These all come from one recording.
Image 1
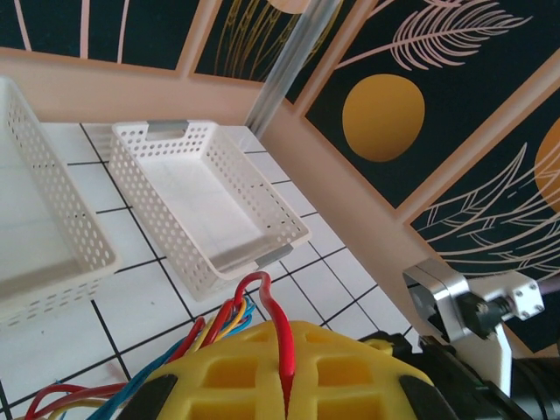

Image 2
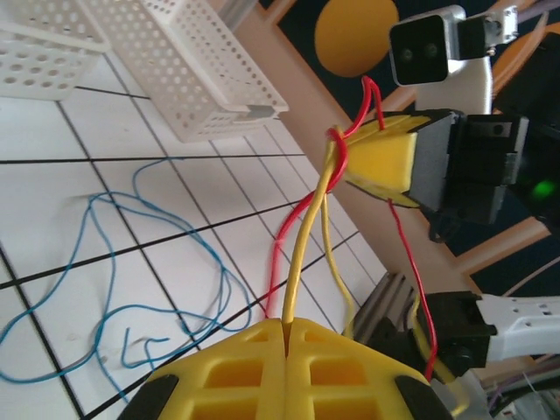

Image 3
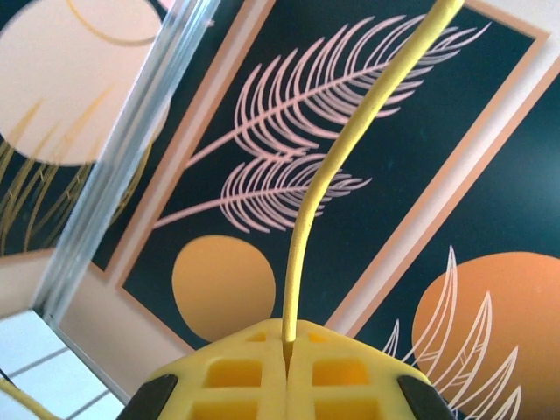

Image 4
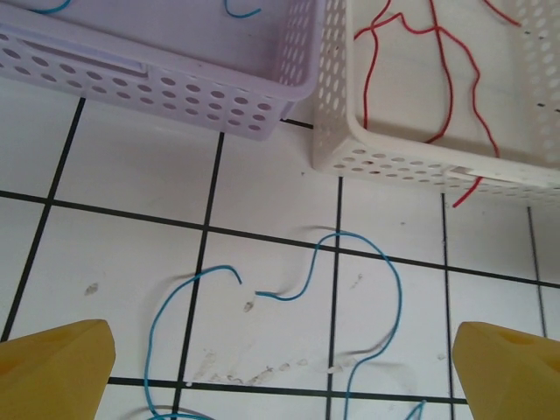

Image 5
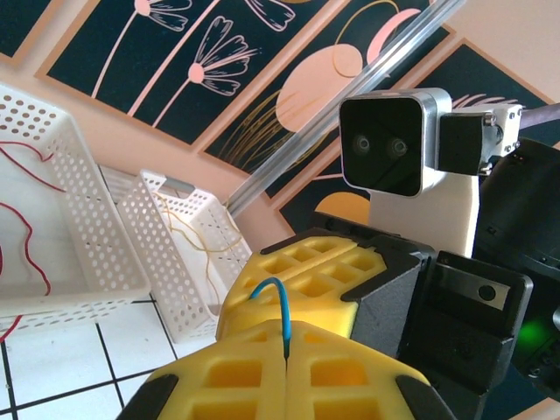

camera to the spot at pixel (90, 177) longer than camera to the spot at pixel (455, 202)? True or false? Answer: True.
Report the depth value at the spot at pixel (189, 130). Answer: 72.4cm.
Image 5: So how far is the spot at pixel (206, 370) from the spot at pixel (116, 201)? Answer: 61.4cm.
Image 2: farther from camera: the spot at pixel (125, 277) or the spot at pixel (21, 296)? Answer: The spot at pixel (125, 277).
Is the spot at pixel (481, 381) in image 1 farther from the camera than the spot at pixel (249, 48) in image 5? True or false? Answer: False.
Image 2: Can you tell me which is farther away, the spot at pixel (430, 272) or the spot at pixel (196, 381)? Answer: The spot at pixel (430, 272).
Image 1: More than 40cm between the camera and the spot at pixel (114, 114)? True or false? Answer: True.
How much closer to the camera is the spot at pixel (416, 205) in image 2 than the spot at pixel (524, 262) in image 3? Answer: 19.6cm.
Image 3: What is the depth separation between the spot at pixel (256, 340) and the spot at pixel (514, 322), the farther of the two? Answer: 33.5cm.
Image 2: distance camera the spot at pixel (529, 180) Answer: 28.0cm.
